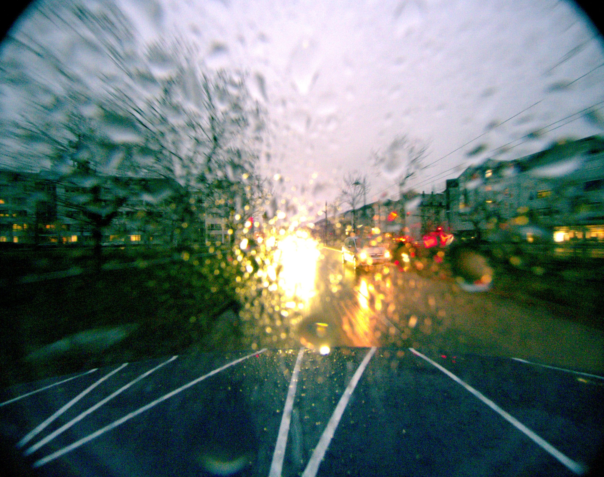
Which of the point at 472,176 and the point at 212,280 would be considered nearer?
the point at 212,280

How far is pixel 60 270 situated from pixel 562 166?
62.2m

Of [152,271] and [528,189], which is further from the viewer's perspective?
[528,189]

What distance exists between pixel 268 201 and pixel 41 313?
1644 cm

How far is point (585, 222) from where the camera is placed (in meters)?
32.7

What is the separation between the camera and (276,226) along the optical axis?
24.7m

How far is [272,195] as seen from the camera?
806 inches

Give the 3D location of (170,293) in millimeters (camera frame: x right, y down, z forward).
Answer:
(-3848, 1535, 6143)

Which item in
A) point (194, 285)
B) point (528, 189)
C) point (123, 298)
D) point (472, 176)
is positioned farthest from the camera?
point (472, 176)

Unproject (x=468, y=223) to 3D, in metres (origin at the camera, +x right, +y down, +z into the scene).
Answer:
(39.00, -4.16, 49.95)

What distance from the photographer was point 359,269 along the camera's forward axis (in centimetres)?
1081

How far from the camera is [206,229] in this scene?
69.5 metres

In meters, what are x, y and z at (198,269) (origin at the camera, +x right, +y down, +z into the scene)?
(-5.23, 1.44, 10.56)

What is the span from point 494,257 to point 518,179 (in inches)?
1648

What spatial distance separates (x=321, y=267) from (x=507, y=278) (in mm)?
7642

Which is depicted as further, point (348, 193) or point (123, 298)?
point (348, 193)

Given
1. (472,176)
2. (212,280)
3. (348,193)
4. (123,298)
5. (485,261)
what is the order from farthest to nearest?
1. (472,176)
2. (348,193)
3. (485,261)
4. (212,280)
5. (123,298)

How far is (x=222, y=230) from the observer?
2786 inches

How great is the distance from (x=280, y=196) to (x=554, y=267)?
18.1 meters

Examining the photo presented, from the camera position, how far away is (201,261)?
14.7 m

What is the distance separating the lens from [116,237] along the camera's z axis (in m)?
64.6

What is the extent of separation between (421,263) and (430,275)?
3464 mm

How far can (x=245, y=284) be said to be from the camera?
7297 mm
